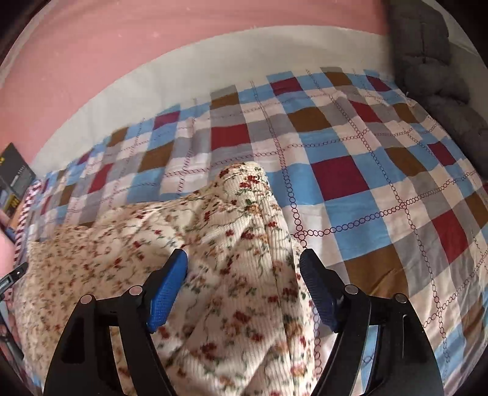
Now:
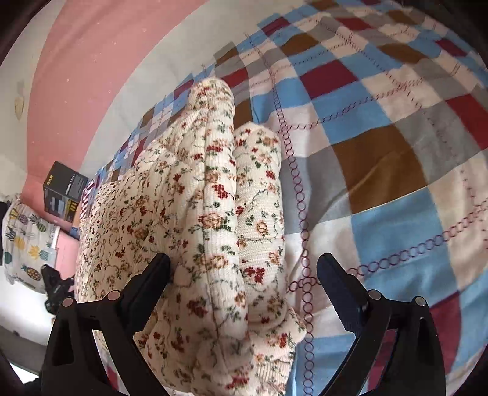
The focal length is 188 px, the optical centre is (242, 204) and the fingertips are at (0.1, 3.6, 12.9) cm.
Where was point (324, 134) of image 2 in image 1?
[336, 247]
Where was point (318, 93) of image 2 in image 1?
[331, 195]
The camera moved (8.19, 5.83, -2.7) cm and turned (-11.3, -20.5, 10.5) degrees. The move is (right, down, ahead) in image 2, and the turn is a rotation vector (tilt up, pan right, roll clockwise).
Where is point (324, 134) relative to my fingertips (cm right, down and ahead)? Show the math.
Match in image 1: (336, 247)
Lens distortion: noticeable, but triangulation still works here
With the camera's turn undone = (336, 247) rotated by (11.3, 20.5, -10.5) degrees = (446, 186)
Shift in x = 446 - 324 = 122 px
Pixels from centre = 446 - 242 = 204 px
Depth = (focal length * move right - pixels from centre * move ahead) / shift = (188 * 8.19 - 204 * (-2.7)) / 122 = (1539.72 - (-550.8)) / 122 = 2090.52 / 122 = 17.1 cm
Right of the camera ~ 8.4 cm
Down from the camera ~ -7.2 cm
Offset = (right, down, depth) - fingertips = (8.4, -7.2, 17.1) - (0.1, 3.6, 12.9) = (8.3, -10.8, 4.2) cm
Between the fingers? no
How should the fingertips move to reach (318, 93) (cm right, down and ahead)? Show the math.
Match in image 1: (331, 195)
Lens distortion: noticeable, but triangulation still works here
With the camera's turn undone = (331, 195) rotated by (11.3, 20.5, -10.5) degrees = (434, 118)
Shift in x = 434 - 318 = 116 px
Pixels from centre = 434 - 242 = 192 px
Depth = (focal length * move right - pixels from centre * move ahead) / shift = (188 * 8.19 - 192 * (-2.7)) / 116 = (1539.72 - (-518.4)) / 116 = 2058.12 / 116 = 17.7 cm
Right of the camera ~ 8.8 cm
Down from the camera ~ -12.8 cm
Offset = (right, down, depth) - fingertips = (8.8, -12.8, 17.7) - (0.1, 3.6, 12.9) = (8.7, -16.4, 4.8) cm
Between the fingers? no
